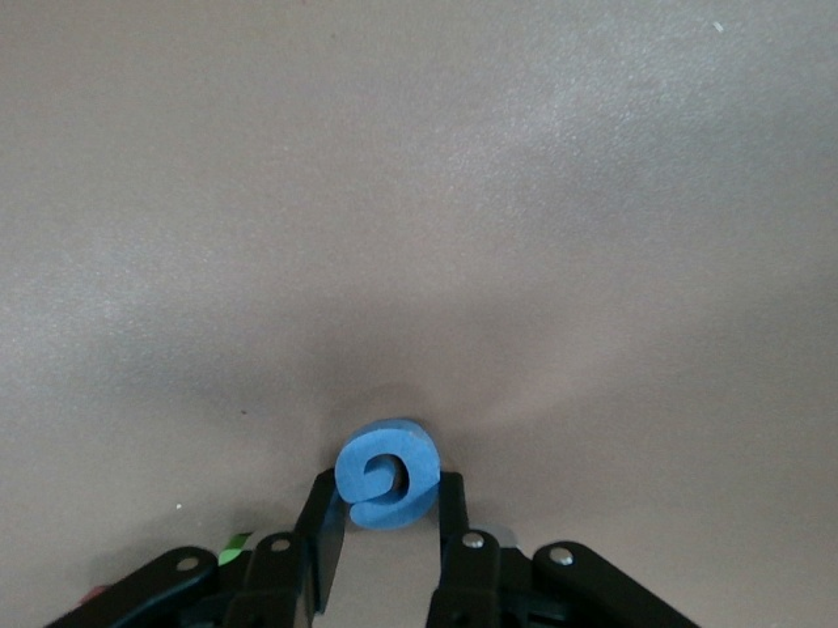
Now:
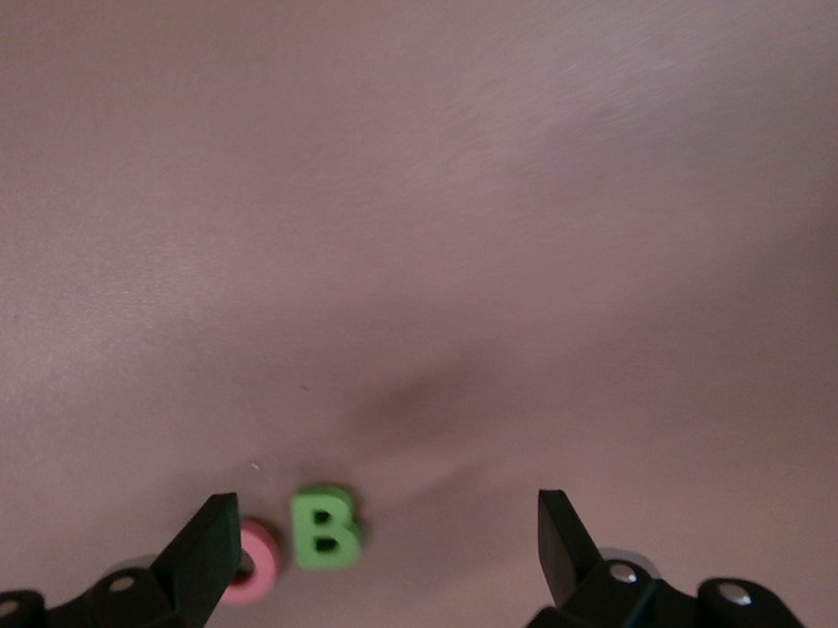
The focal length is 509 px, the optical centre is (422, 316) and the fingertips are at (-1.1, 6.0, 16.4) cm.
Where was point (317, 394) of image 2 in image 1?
[260, 420]
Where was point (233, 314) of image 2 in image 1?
[160, 315]
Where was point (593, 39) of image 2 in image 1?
out of view
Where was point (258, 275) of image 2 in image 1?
[193, 267]
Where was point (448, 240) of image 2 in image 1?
[436, 236]
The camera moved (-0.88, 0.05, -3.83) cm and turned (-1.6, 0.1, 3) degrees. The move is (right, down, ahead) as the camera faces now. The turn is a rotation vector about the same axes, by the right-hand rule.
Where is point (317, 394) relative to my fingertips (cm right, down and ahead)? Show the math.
In image 1: (260, 420)
Lens distortion: small
Without the rotation = (260, 420) rotated by (1.6, -0.1, -3) degrees = (265, 414)
Disparity in x = 265 - 317 = -52 px
Pixels from centre = 265 - 422 = -157 px
Depth = (focal length * move right - pixels from centre * move ahead) / disparity = (509 * (-0.88) - (-157) * (-3.83)) / (-52) = (-447.92 - 601.31) / (-52) = -1049.23 / (-52) = 20.2 cm
Right of the camera = (x - centre x) * depth / focal length = (317 - 422) * 20.2 / 509 = -4.2 cm
Down from the camera = (y - centre y) * depth / focal length = (394 - 316) * 20.2 / 509 = 3.1 cm
Offset = (right, down, depth) - fingertips = (-4.2, 3.1, 20.2) - (-1.1, 6.0, 16.4) = (-3.1, -2.9, 3.8) cm
Between the fingers? no
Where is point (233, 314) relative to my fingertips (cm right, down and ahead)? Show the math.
In image 1: (160, 315)
Lens distortion: small
Without the rotation = (160, 315) rotated by (1.6, -0.1, -3) degrees = (159, 315)
Disparity in x = 159 - 233 = -74 px
Pixels from centre = 159 - 422 = -263 px
Depth = (focal length * move right - pixels from centre * move ahead) / disparity = (509 * (-0.88) - (-263) * (-3.83)) / (-74) = (-447.92 - 1007.29) / (-74) = -1455.21 / (-74) = 19.7 cm
Right of the camera = (x - centre x) * depth / focal length = (233 - 422) * 19.7 / 509 = -7.3 cm
Down from the camera = (y - centre y) * depth / focal length = (314 - 316) * 19.7 / 509 = -0.1 cm
Offset = (right, down, depth) - fingertips = (-7.3, -0.1, 19.7) - (-1.1, 6.0, 16.4) = (-6.2, -6.1, 3.3) cm
Between the fingers? no
